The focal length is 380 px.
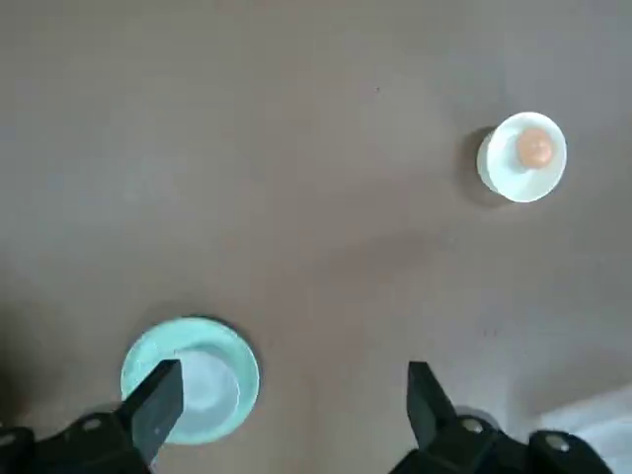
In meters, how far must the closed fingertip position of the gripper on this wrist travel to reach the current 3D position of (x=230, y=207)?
0.394

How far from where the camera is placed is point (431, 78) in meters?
0.530

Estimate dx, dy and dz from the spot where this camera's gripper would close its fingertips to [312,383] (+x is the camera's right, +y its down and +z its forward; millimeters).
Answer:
(0, 162, 419)

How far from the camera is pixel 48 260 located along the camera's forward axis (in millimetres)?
501

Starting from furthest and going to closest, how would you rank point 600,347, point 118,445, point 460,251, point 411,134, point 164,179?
1. point 600,347
2. point 460,251
3. point 411,134
4. point 164,179
5. point 118,445

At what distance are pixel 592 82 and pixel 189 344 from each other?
0.696 metres

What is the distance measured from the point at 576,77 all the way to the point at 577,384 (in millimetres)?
490

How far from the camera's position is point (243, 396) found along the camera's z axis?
54.6 cm

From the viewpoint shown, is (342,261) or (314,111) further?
(342,261)

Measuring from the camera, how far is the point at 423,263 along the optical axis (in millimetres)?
569

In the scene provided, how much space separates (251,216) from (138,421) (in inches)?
16.89

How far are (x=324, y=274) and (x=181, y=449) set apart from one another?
338mm

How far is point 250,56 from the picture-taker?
1.626ft

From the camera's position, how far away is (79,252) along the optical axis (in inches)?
19.87

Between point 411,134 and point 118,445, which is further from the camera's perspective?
point 411,134

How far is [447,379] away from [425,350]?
6.6 cm

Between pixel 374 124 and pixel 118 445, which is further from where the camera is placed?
pixel 374 124

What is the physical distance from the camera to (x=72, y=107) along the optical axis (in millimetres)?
478

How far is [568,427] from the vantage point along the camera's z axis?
2.121 ft

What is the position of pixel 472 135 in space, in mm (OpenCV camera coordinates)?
(223, -154, 550)

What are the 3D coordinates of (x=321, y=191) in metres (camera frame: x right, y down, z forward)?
(0.005, -0.071, 0.534)

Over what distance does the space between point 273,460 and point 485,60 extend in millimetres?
668

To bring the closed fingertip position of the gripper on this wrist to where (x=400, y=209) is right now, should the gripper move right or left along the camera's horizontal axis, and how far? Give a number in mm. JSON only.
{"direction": "right", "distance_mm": 127}

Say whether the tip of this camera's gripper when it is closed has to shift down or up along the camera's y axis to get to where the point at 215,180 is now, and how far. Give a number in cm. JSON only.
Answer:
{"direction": "up", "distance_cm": 13.4}

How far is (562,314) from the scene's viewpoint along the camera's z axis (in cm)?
61.2

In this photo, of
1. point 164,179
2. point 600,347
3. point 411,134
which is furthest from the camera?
point 600,347

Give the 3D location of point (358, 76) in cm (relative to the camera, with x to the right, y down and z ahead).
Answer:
(5.6, -22.5, 51.7)
